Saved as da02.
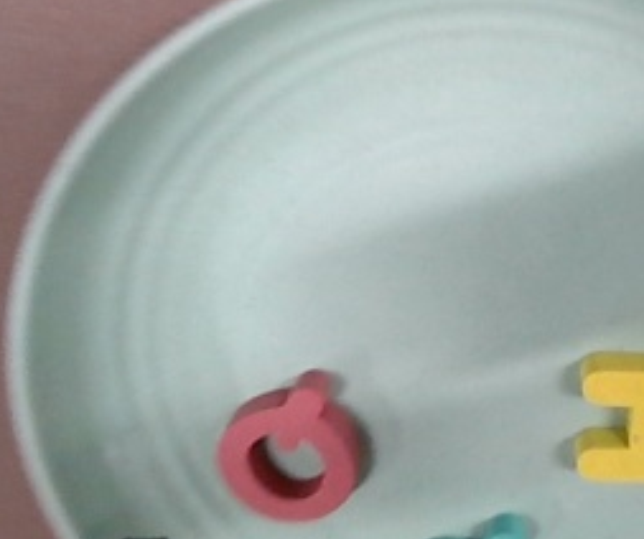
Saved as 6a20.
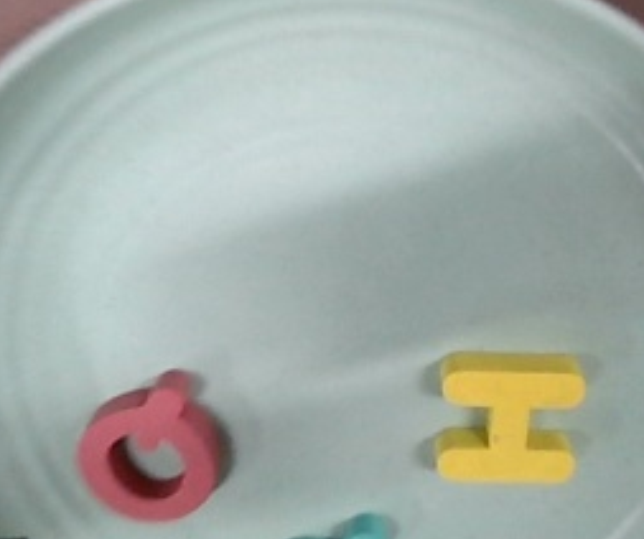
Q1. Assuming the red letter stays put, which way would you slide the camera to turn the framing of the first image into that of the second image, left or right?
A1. right

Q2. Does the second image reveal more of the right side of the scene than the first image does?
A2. yes

